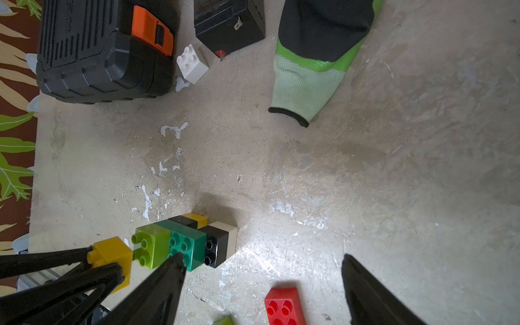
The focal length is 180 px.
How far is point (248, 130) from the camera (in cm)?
22.8
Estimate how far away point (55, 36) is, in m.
0.297
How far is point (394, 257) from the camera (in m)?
0.162
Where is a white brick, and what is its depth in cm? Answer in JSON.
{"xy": [192, 64], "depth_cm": 24.5}
